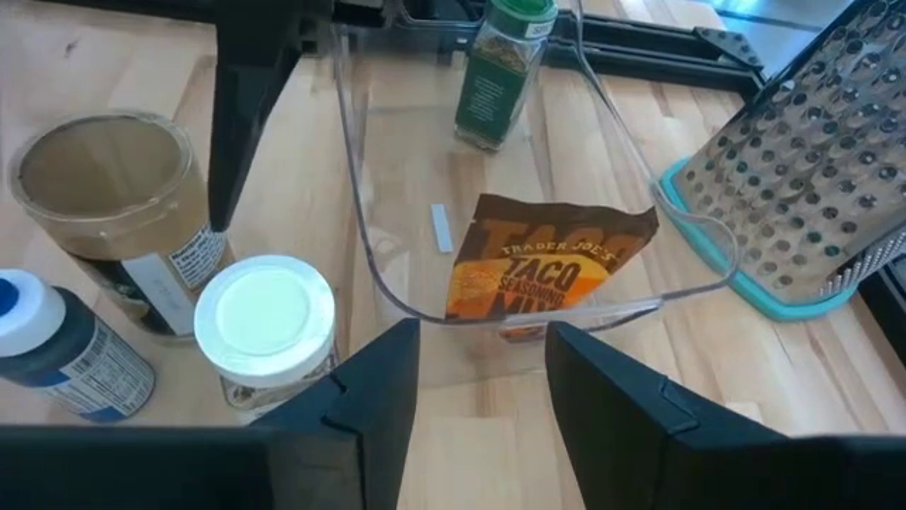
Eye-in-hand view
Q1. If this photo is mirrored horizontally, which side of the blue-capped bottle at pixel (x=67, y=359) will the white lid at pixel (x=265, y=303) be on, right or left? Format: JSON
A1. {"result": "left"}

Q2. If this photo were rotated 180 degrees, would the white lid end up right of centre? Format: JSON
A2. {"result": "yes"}

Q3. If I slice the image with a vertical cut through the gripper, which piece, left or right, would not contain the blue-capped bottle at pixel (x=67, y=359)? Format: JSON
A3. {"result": "right"}

